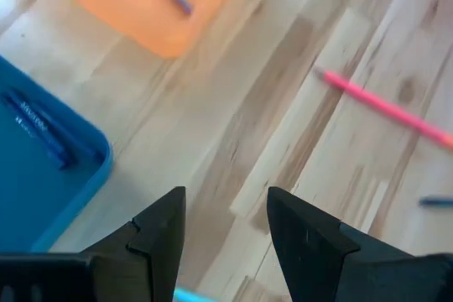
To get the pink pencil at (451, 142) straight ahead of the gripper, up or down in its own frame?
Down.
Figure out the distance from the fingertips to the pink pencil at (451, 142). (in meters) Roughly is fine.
Roughly 0.33m.
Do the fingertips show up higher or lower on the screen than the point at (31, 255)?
Higher.
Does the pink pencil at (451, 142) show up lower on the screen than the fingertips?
No.
